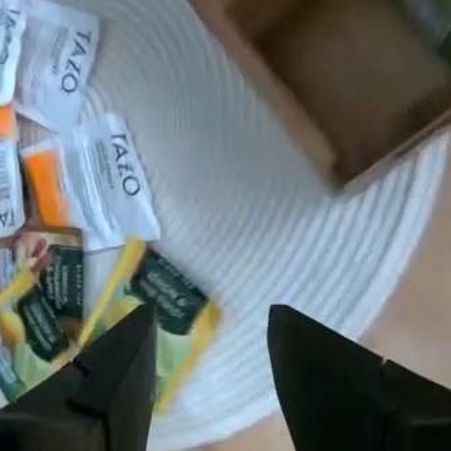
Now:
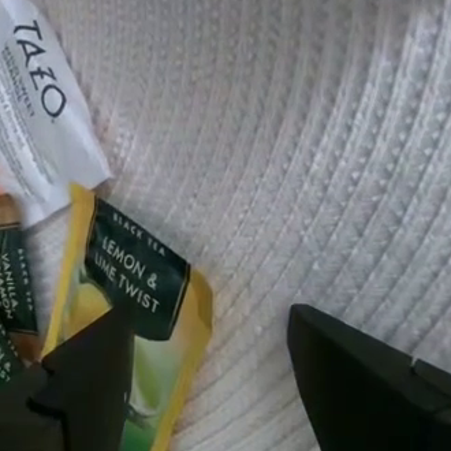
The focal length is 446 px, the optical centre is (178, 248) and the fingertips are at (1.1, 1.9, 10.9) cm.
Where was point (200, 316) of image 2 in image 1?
[209, 324]
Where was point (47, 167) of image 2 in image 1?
[112, 218]
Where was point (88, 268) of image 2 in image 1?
[133, 286]
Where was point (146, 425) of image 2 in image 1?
[162, 383]
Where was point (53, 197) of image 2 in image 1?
[112, 238]
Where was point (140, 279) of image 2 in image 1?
[172, 299]
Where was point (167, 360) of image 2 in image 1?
[183, 345]
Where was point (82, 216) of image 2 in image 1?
[133, 255]
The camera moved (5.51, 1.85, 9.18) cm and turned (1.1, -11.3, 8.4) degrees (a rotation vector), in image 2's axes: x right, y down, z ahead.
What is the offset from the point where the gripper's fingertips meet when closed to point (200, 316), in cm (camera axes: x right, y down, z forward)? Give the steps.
Same point in image 1: (209, 324)
Lens distortion: small
With the camera's turn undone = (209, 324) rotated by (-1.1, 11.3, -8.4) degrees = (312, 324)
Shift in x = 312 - 200 = 112 px
Pixels from centre = 312 - 178 = 134 px
Depth = (focal length * move right - pixels from centre * move ahead) / shift = (446 * 5.51 - 134 * 9.18) / 112 = (2457.46 - 1230.12) / 112 = 1227.34 / 112 = 11.0 cm
Right of the camera = (x - centre x) * depth / focal length = (200 - 178) * 11.0 / 446 = 0.5 cm
Down from the camera = (y - centre y) * depth / focal length = (316 - 248) * 11.0 / 446 = 1.7 cm
Offset = (right, down, depth) - fingertips = (0.5, 1.7, 11.0) - (1.1, 1.9, 10.9) = (-0.6, -0.2, 0.1) cm
Would closing now pinch that exact spot? yes
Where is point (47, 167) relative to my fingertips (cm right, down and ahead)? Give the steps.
Same point in image 1: (112, 218)
Lens distortion: small
With the camera's turn undone = (112, 218) rotated by (-1.1, 11.3, -8.4) degrees = (197, 230)
Shift in x = 197 - 47 = 150 px
Pixels from centre = 197 - 178 = 19 px
Depth = (focal length * move right - pixels from centre * move ahead) / shift = (446 * 5.51 - 19 * 9.18) / 150 = (2457.46 - 174.42) / 150 = 2283.04 / 150 = 15.2 cm
Right of the camera = (x - centre x) * depth / focal length = (47 - 178) * 15.2 / 446 = -4.5 cm
Down from the camera = (y - centre y) * depth / focal length = (167 - 248) * 15.2 / 446 = -2.8 cm
Offset = (right, down, depth) - fingertips = (-4.5, -2.8, 15.2) - (1.1, 1.9, 10.9) = (-5.6, -4.7, 4.3) cm
Would closing now pinch that exact spot? no
